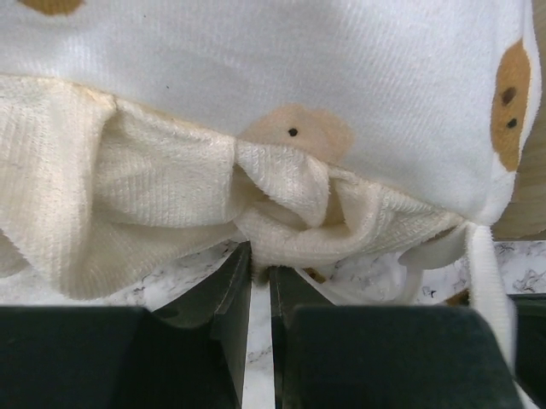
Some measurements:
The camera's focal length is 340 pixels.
[request] In this photo, does point <8, 260> lie less than 60 mm from the point the shot was taken from? (Y/N)
[reply] N.
[request] What's the camera's distance to point <481, 155> in mm?
[reply] 102 mm.
[request] At what distance from the camera does point <125, 248> appear in mm?
[reply] 122 mm.
[request] Range to point <249, 147> in mm?
[reply] 102 mm.
[request] Guess how far point <292, 222> is from the lens. Report lengths in mm.
[reply] 126 mm.
[request] Give me the direct distance from point <183, 74> to point <481, 155>. Report lengths in mm.
[reply] 91 mm.
